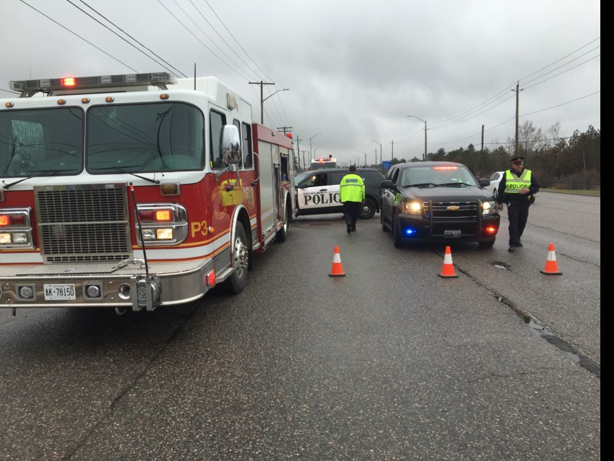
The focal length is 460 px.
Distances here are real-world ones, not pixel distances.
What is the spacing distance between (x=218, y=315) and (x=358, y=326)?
1.71 m

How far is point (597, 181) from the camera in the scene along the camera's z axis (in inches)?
1480

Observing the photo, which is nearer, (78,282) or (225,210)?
(78,282)

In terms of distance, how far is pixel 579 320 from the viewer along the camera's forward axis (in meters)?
5.16

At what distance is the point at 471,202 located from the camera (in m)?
9.05

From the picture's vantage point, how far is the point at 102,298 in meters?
4.12

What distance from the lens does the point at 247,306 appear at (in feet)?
19.4

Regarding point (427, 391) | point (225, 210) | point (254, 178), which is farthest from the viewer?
point (254, 178)

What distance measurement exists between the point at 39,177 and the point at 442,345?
4.36 m

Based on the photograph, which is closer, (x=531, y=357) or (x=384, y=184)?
(x=531, y=357)

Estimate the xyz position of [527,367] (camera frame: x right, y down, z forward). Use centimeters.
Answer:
(186, 115, 394)

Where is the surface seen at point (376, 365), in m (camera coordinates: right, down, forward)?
(0.60, 1.17, 4.02)

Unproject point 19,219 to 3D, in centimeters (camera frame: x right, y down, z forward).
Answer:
(-295, -11, 465)

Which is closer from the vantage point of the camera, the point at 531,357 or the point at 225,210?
the point at 531,357

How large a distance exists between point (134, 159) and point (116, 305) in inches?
62.2

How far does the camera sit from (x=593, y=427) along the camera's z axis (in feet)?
9.92

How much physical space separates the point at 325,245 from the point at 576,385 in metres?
7.47

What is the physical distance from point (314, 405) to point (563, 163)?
55.8 m

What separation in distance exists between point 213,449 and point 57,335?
3.04m

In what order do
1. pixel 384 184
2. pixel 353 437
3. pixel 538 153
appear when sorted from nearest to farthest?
pixel 353 437 < pixel 384 184 < pixel 538 153

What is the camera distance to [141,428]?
310 centimetres

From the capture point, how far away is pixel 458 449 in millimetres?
2803

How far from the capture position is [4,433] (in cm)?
305
